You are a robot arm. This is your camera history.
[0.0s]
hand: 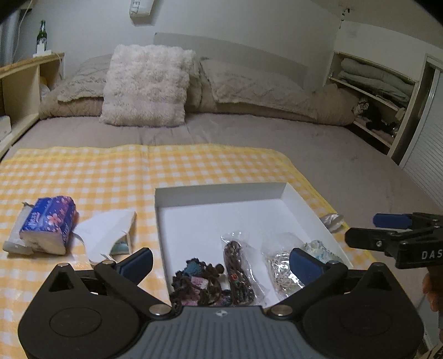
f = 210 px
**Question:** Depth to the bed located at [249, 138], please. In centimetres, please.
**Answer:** around 79.0 centimeters

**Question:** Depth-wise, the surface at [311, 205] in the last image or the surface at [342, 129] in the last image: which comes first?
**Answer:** the surface at [311, 205] in the last image

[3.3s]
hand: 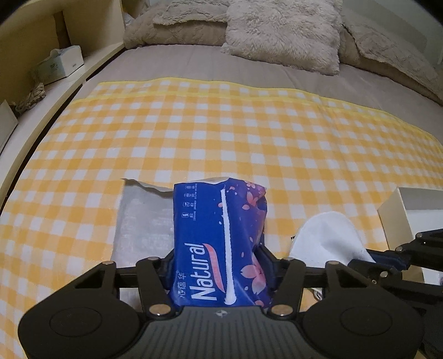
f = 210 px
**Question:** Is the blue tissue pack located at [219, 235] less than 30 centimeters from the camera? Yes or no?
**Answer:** yes

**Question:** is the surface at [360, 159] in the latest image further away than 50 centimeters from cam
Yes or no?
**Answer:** no

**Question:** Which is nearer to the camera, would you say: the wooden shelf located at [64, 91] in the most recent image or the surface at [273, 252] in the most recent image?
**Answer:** the surface at [273, 252] in the most recent image

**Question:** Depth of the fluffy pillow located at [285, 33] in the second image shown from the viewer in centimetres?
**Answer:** around 39.8 centimeters

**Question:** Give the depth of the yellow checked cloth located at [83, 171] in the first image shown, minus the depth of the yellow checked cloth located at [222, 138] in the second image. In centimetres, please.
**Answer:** 17.6 centimeters

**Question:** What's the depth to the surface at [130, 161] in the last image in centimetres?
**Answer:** around 23.9 centimeters

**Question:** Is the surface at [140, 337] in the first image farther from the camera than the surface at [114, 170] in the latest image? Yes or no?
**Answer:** no

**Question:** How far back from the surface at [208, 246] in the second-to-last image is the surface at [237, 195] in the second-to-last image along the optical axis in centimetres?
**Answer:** around 10.0 centimeters

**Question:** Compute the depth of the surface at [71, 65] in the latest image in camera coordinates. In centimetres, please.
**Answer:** around 35.9 centimeters

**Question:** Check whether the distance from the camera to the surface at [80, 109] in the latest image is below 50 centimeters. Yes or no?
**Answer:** yes

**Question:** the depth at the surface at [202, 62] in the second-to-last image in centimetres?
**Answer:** around 101.6 centimeters

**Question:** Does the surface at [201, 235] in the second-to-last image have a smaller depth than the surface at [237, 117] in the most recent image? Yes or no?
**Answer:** no

